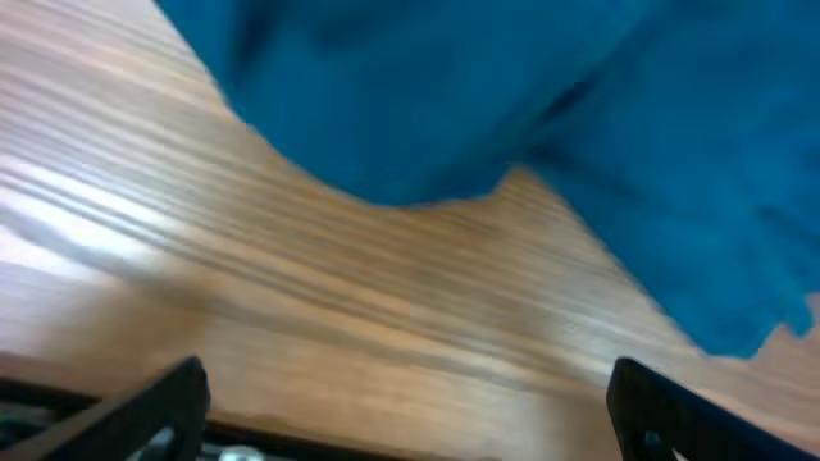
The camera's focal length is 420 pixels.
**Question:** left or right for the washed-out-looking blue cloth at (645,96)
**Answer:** right

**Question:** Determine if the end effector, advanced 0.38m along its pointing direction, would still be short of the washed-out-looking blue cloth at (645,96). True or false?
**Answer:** False.

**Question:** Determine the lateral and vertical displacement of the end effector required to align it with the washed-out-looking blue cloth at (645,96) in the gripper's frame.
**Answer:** 0.123m right / 0.041m up.

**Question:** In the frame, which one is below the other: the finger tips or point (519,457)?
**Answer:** Point (519,457).

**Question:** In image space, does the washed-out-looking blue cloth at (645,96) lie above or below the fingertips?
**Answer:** Above.

